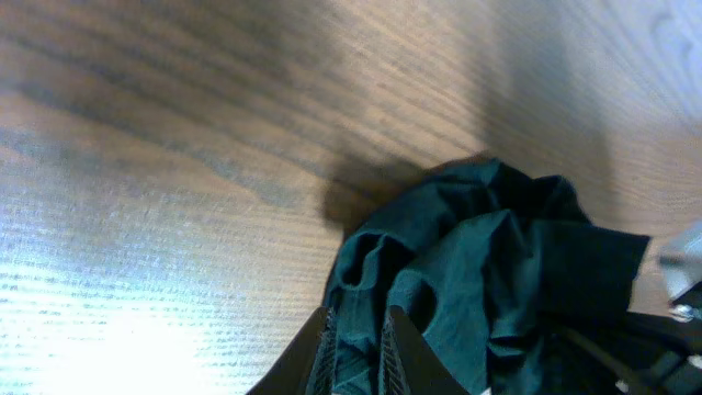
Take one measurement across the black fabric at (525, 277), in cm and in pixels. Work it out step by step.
Real size ≈ 16.2 cm
Endpoints: (330, 277), (634, 277)
Apparent size = 634 - 330 = 304 px
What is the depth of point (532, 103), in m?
0.28
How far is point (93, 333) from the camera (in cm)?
14.2
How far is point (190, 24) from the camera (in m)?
0.15
